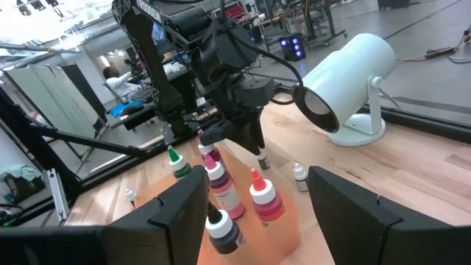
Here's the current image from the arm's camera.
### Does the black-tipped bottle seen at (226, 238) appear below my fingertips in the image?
Yes.

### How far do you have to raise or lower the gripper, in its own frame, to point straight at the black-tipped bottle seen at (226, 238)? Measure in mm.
Move 136 millimetres down.

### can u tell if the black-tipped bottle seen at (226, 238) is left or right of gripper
Left, judging by the image.

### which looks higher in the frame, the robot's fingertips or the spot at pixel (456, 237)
The robot's fingertips are higher in the frame.

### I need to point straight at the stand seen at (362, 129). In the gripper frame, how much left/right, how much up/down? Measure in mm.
Go 223 millimetres right and 91 millimetres down.

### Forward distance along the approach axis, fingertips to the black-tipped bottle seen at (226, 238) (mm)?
102 millimetres ahead.

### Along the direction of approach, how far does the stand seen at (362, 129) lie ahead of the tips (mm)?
It's 320 millimetres.

